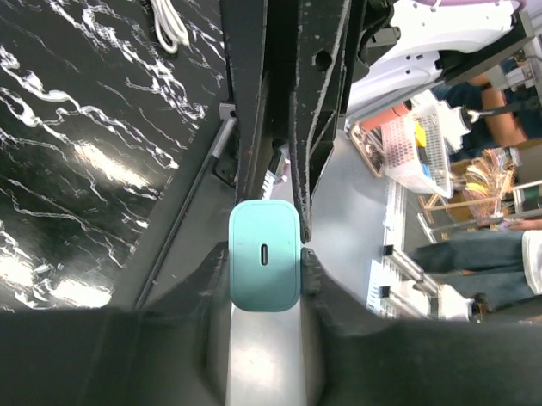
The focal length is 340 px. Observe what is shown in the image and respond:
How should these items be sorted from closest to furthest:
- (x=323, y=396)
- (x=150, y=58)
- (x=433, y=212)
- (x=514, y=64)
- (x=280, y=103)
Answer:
(x=323, y=396), (x=280, y=103), (x=150, y=58), (x=514, y=64), (x=433, y=212)

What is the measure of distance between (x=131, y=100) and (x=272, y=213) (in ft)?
1.43

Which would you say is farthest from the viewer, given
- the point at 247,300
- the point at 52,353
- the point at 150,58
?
the point at 150,58

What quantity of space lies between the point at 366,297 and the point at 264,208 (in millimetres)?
681

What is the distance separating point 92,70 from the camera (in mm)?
455

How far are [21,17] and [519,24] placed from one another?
584 millimetres

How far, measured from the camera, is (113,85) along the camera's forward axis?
1.544 ft

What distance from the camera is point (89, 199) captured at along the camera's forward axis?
1.352 ft

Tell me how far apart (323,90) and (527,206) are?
11.805 ft

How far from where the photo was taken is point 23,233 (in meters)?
0.36

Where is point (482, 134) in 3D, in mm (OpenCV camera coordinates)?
(909, -294, 1430)

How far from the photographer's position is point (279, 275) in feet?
0.41

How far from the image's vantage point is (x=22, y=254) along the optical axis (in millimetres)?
354

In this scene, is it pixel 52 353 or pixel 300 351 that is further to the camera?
pixel 300 351

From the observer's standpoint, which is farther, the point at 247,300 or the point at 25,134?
the point at 25,134

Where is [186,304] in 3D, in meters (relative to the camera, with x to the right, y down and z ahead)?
(-0.019, 0.023, 0.076)

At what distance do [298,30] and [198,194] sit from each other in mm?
396

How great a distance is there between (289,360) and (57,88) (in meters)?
0.52

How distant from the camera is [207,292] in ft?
0.28

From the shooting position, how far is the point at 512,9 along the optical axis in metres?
0.36

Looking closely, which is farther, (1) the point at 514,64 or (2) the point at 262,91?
(1) the point at 514,64

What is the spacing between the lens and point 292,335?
0.57 meters

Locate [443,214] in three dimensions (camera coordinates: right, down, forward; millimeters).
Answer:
(1649, 112, 3184)
